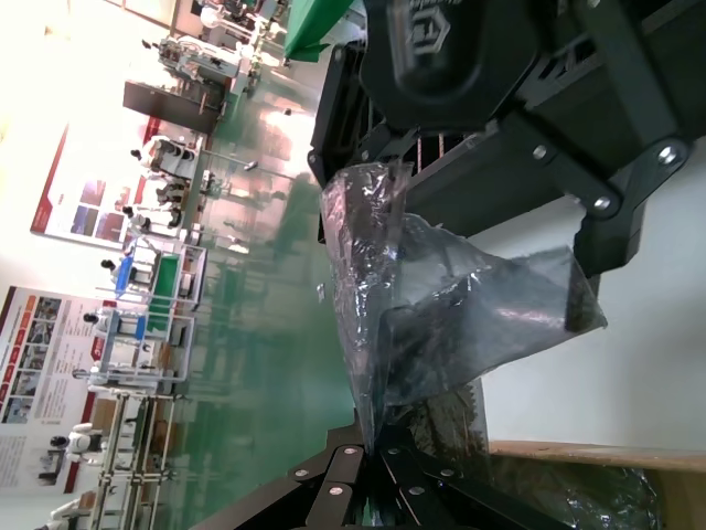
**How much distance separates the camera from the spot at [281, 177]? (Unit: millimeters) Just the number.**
4162

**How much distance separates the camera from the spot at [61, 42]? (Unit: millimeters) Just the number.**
6493

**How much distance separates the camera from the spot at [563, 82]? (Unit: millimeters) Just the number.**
317

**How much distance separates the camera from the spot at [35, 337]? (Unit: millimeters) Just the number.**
6136

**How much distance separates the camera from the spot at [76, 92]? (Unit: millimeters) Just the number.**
6555

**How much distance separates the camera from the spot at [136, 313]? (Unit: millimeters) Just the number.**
5977

